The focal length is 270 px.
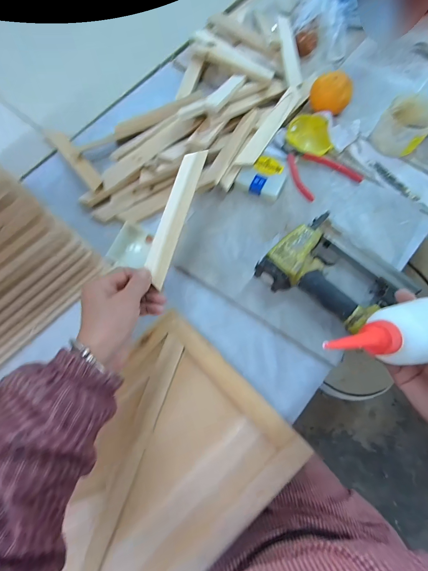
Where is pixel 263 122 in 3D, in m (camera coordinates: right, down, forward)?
(0.082, -0.272, 0.449)

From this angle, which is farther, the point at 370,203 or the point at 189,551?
the point at 370,203

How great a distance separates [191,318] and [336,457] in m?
0.860

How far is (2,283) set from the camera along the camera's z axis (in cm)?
28.6

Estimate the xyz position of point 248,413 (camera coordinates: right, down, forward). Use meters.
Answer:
(0.044, 0.160, 0.338)

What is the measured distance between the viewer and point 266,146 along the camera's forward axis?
1.467ft

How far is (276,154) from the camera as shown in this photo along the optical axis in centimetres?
45.1

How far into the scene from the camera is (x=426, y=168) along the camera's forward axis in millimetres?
451

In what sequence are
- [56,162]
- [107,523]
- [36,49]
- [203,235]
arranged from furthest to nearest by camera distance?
[36,49], [56,162], [203,235], [107,523]

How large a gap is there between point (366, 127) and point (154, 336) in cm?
49.7

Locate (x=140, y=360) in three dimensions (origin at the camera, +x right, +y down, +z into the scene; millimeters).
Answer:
(-98, 99, 359)

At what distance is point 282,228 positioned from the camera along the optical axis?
1.425 ft

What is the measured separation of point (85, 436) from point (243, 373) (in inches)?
8.50

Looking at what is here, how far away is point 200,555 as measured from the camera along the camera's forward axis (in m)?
0.317

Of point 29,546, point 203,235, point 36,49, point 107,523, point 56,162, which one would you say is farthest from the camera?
point 36,49

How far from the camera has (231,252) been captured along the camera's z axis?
419 millimetres

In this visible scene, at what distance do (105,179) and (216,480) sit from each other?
466mm

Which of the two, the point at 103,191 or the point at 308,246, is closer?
the point at 308,246

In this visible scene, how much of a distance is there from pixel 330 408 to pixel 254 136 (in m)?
0.973

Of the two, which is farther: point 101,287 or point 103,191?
point 103,191

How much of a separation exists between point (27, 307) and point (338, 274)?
43.1cm

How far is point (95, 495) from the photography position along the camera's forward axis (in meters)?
0.312

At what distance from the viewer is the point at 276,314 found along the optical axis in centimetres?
38.2
